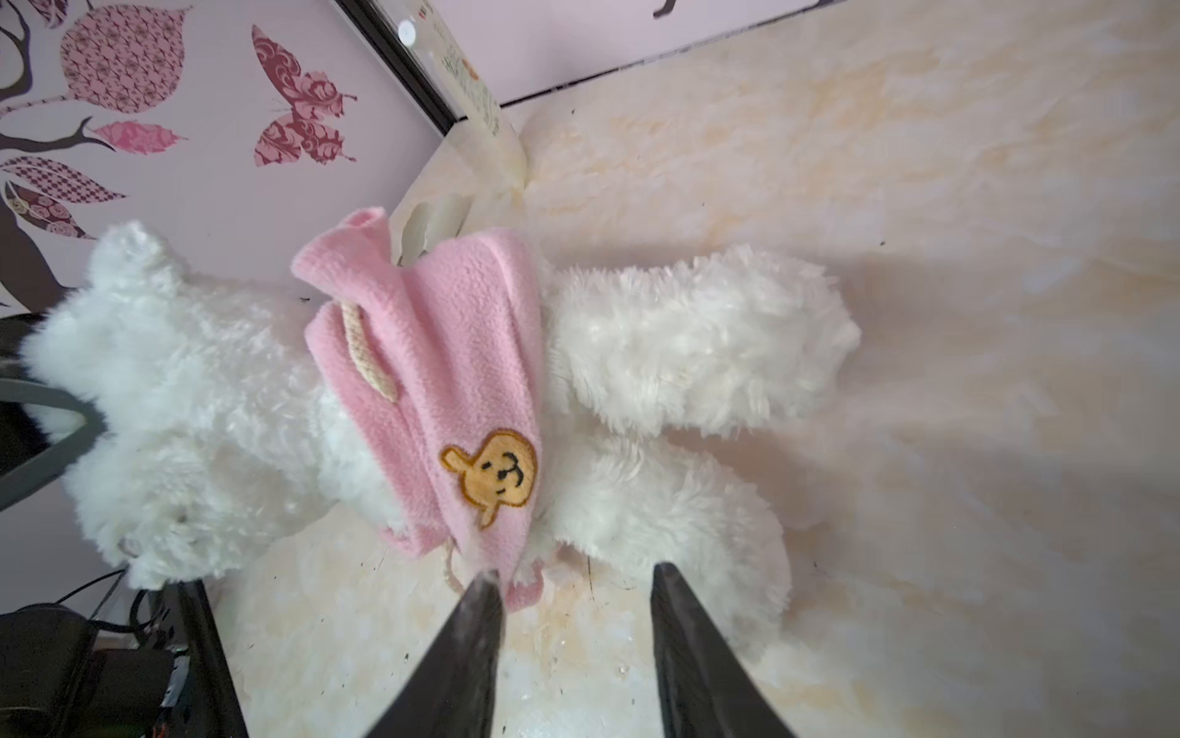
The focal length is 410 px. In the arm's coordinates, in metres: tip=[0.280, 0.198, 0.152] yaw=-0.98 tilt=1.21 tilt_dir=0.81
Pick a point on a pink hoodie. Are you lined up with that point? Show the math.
Pink hoodie: pixel (459, 358)
Going straight down, the gripper lands at: (721, 644)
Error right in the picture ~ -0.036 m
Error up in the picture ~ 0.069 m
Picture right, in the arm's axes = (cos(yaw), sin(yaw)) = (cos(-0.98), sin(-0.98)) = (0.557, -0.830)
Picture up, in the arm's axes = (-sin(yaw), cos(yaw)) = (0.830, 0.557)
Move = error right * picture right + error up * picture up = -0.036 * (0.557, -0.830) + 0.069 * (0.830, 0.557) = (0.037, 0.068) m
New position = tip + move = (0.280, 0.198) + (0.037, 0.068) = (0.317, 0.266) m
Distance to move = sqrt(0.037**2 + 0.068**2) = 0.077 m
Lined up (within 0.02 m)? 0.077 >= 0.02, so no
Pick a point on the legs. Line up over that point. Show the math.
Legs: pixel (689, 339)
Going straight down, the gripper lands at: (721, 644)
Error right in the picture ~ 0.036 m (as if seen from straight overhead; perspective puts the point's pixel left of the landing spot)
Error up in the picture ~ 0.070 m
Picture right, in the arm's axes = (cos(yaw), sin(yaw)) = (cos(-0.98), sin(-0.98)) = (0.557, -0.830)
Picture up, in the arm's axes = (-sin(yaw), cos(yaw)) = (0.830, 0.557)
Move = error right * picture right + error up * picture up = 0.036 * (0.557, -0.830) + 0.070 * (0.830, 0.557) = (0.078, 0.009) m
New position = tip + move = (0.280, 0.198) + (0.078, 0.009) = (0.358, 0.207) m
Distance to move = sqrt(0.078**2 + 0.009**2) = 0.079 m
Lined up before the move (within 0.02 m)? 0.079 >= 0.02, so no
